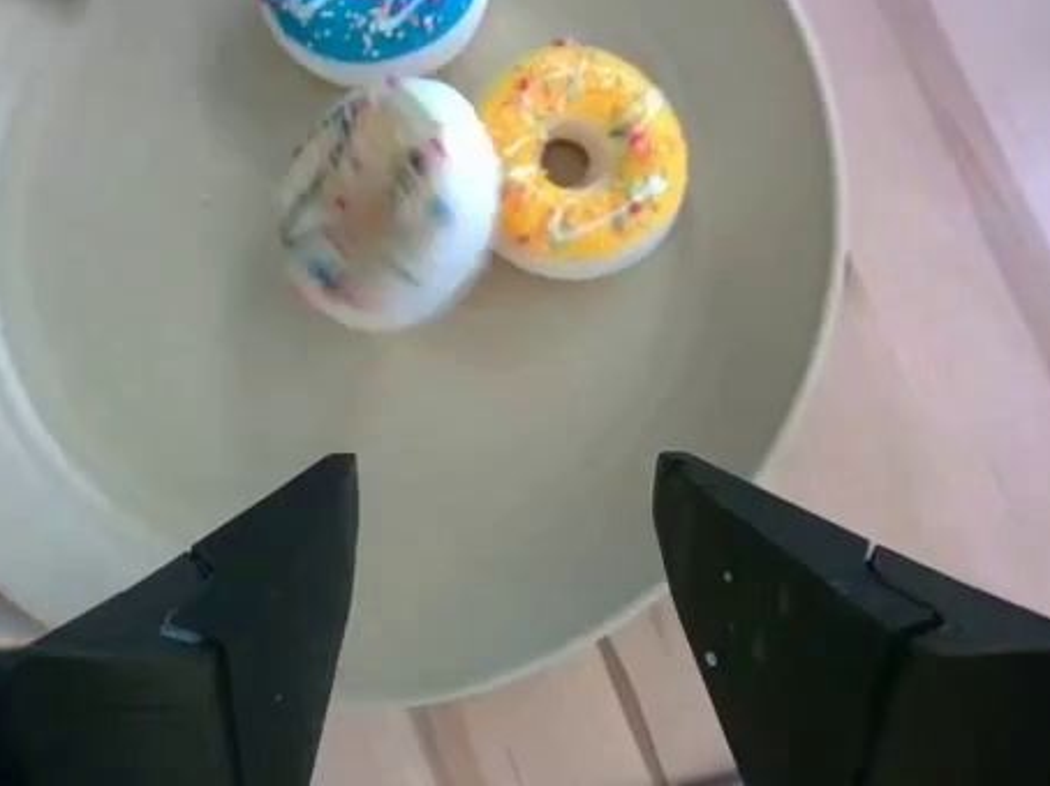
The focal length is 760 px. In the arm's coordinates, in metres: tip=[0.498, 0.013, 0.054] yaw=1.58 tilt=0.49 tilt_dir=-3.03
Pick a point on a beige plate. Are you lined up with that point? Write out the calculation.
Beige plate: at (19, 371)
Spot straight below the gripper: (513, 482)
Error right in the picture ≈ -0.104 m
Error up in the picture ≈ 0.023 m
Picture right, in the arm's axes = (cos(yaw), sin(yaw)) = (cos(1.58), sin(1.58)) = (-0.009, 1.000)
Picture up, in the arm's axes = (-sin(yaw), cos(yaw)) = (-1.000, -0.009)
Move = error right · picture right + error up · picture up = -0.104 · (-0.009, 1.000) + 0.023 · (-1.000, -0.009) = (-0.022, -0.104) m
New position = tip + move = (0.498, 0.013) + (-0.022, -0.104) = (0.476, -0.091) m
Length of the move = √((-0.022)² + (-0.104)²) = 0.106 m
Lined up (within 0.02 m)? 0.106 ≥ 0.02, so no
